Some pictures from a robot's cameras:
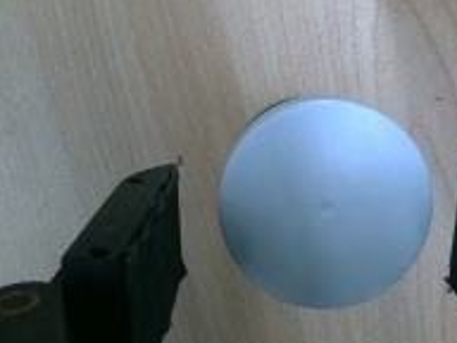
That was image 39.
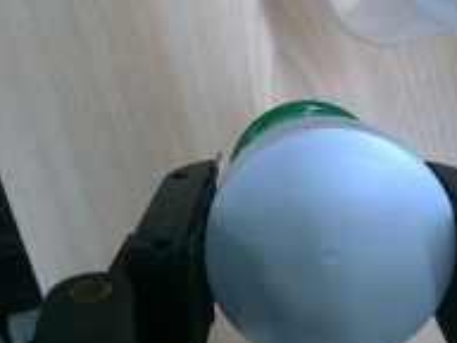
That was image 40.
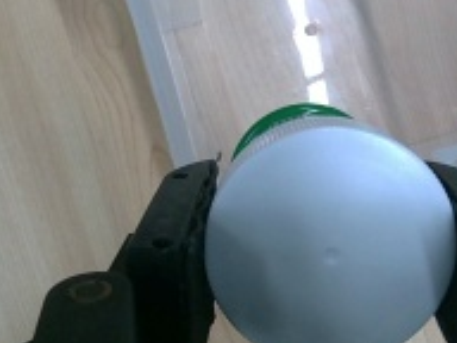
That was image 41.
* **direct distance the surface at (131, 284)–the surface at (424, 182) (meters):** 0.05
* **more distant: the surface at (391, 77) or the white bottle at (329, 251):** surface at (391, 77)
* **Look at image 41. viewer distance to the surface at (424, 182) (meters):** 0.08
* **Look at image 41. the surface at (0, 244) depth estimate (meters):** 0.27
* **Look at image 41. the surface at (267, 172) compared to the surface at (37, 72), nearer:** surface at (267, 172)
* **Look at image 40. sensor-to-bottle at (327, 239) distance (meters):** 0.08
